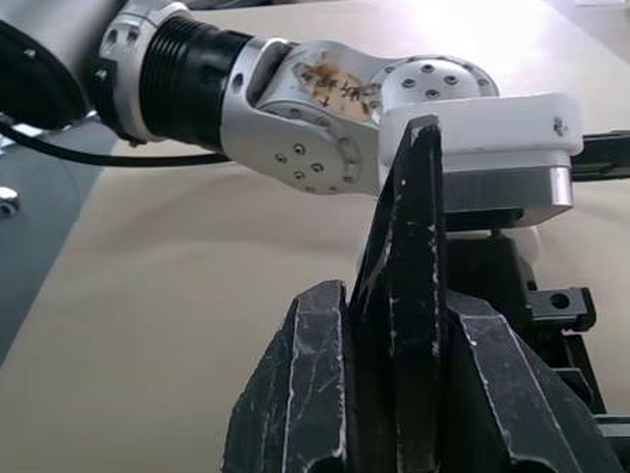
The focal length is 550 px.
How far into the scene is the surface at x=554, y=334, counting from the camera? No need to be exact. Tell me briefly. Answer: The depth is 0.15 m.
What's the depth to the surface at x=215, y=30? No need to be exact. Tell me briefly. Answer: Maybe 0.24 m.
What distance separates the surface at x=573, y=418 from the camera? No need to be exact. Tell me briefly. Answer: Estimated at 0.06 m.
